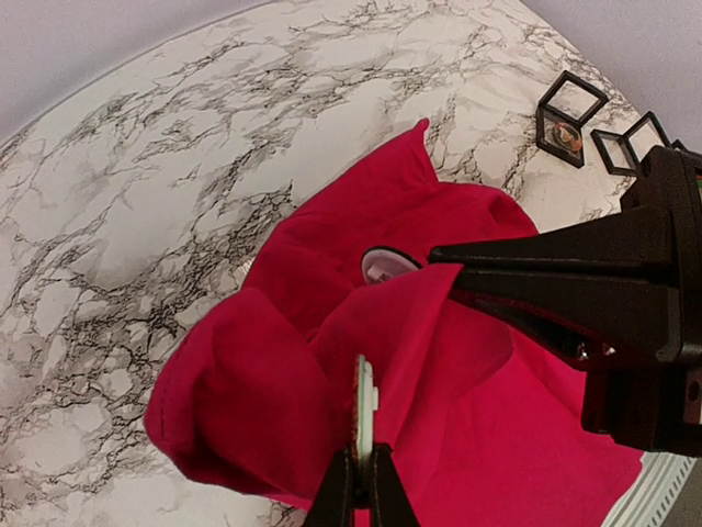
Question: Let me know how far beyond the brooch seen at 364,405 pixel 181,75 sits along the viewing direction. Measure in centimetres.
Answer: 26.0cm

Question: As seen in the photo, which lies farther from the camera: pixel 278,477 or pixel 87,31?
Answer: pixel 87,31

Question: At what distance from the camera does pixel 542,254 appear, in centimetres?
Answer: 10.2cm

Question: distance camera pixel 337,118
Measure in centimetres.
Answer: 35.6cm

